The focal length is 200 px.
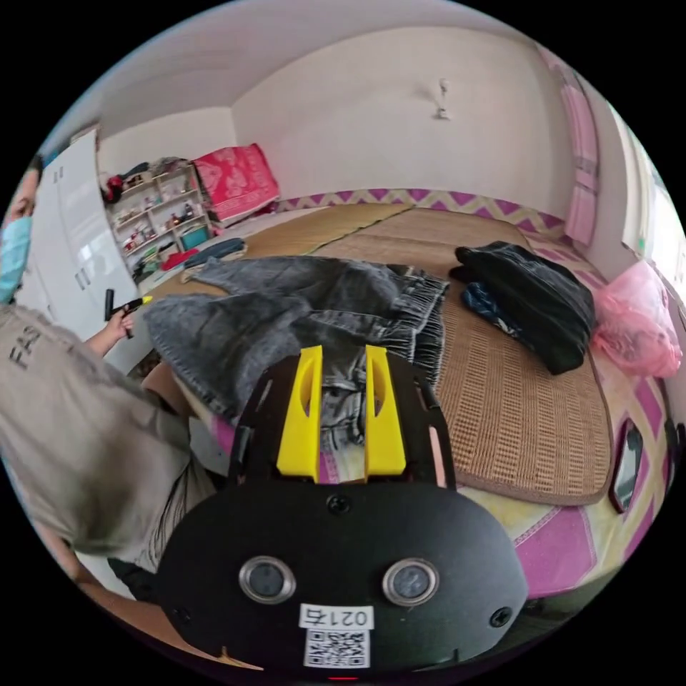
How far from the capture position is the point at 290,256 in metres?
0.752

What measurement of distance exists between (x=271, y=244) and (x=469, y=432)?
1.232 metres

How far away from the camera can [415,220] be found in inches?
44.74

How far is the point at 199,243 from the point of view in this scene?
87.60 inches

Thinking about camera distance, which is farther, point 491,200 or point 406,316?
point 491,200

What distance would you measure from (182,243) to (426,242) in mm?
3129

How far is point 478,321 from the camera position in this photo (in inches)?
14.88

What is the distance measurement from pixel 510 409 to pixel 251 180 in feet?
11.481

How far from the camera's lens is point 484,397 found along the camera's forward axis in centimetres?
25.9

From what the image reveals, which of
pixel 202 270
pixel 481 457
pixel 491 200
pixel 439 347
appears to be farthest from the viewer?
pixel 491 200

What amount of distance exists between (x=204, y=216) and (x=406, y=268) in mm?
3222

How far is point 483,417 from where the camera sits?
23.8 cm

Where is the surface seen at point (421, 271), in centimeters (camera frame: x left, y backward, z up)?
(-19.4, -48.4, 20.4)

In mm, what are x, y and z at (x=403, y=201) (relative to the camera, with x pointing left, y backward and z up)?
(-577, -1710, 1521)

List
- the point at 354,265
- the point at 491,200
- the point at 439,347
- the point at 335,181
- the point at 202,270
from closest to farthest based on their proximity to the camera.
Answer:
the point at 439,347
the point at 354,265
the point at 202,270
the point at 491,200
the point at 335,181

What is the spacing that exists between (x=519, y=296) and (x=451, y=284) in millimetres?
206

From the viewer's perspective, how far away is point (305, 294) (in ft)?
1.643

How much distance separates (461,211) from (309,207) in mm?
1955

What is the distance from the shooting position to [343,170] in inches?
70.60

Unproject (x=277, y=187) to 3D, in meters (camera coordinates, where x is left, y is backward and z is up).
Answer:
(1.044, -2.369, 2.431)

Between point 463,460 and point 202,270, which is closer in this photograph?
point 463,460

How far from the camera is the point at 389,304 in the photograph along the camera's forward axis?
401mm

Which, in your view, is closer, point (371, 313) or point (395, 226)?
point (371, 313)
